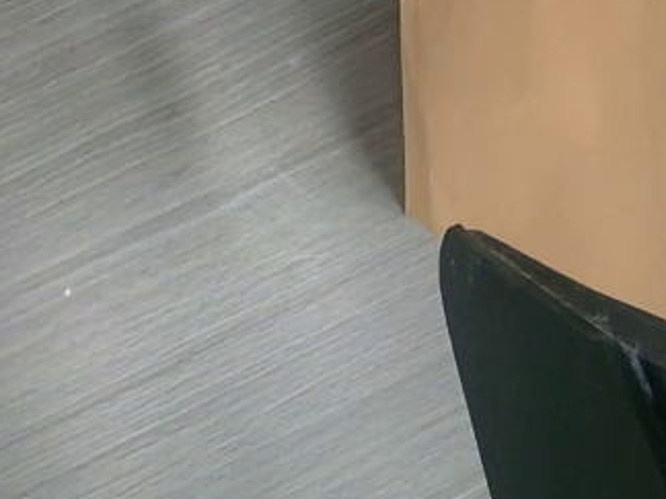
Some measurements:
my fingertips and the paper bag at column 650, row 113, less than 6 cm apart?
No

